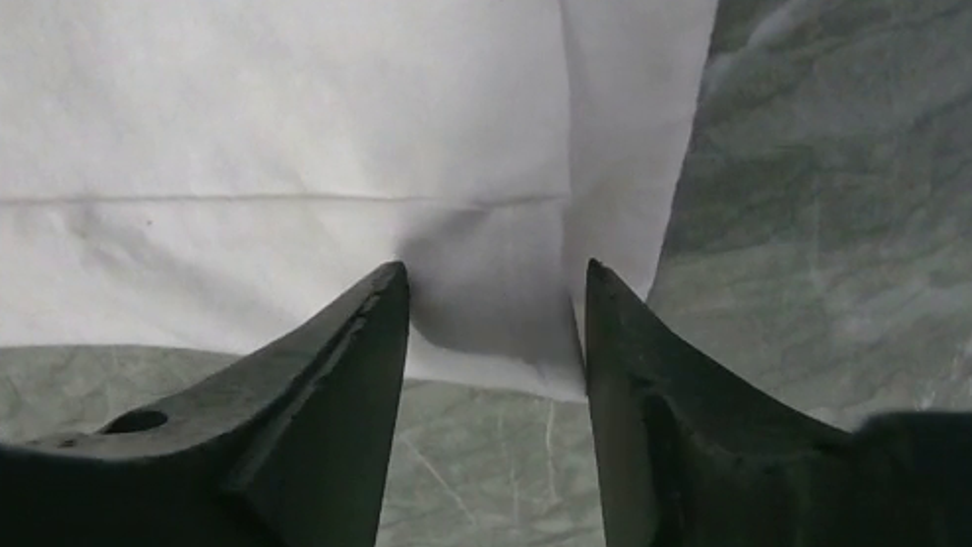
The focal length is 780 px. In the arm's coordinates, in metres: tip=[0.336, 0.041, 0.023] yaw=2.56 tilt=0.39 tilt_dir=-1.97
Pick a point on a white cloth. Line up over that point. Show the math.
White cloth: at (266, 8)
Going straight down, the gripper lands at: (498, 258)
Gap right in the picture: about -0.042 m
Gap up in the picture: about 0.050 m
Picture right, in the arm's axes = (cos(yaw), sin(yaw)) = (cos(2.56), sin(2.56)) = (-0.836, 0.549)
Picture up, in the arm's axes = (-sin(yaw), cos(yaw)) = (-0.549, -0.836)
Move = gap right * picture right + gap up * picture up = -0.042 * (-0.836, 0.549) + 0.050 * (-0.549, -0.836) = (0.008, -0.065) m
New position = tip + move = (0.336, 0.041) + (0.008, -0.065) = (0.344, -0.024) m
Length of the move = sqrt(0.008^2 + (-0.065)^2) = 0.065 m
Lined up before moving (within 0.02 m)? 0.065 >= 0.02, so no
